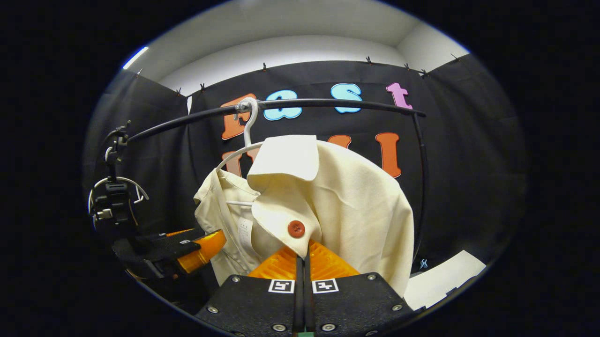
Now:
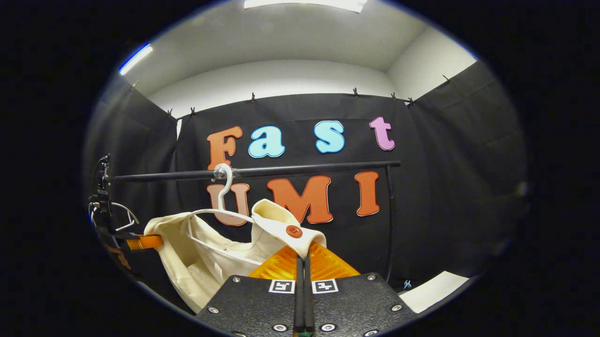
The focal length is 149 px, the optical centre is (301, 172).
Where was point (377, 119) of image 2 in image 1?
[393, 84]
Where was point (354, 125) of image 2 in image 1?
[370, 88]
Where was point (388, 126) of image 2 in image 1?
[405, 92]
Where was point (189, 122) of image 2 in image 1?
[199, 97]
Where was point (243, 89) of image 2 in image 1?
[252, 62]
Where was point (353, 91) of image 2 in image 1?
[366, 60]
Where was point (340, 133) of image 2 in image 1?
[357, 94]
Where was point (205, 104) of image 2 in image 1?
[215, 79]
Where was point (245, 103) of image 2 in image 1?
[256, 72]
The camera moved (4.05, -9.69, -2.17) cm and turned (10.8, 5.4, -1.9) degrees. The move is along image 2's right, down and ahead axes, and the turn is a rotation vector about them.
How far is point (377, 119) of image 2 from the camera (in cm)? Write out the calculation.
In image 1: (393, 84)
Lens distortion: too large to triangulate
Depth ≈ 97.9 cm
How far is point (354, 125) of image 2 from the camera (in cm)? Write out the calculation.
In image 1: (370, 88)
Lens distortion: too large to triangulate
Depth ≈ 97.4 cm
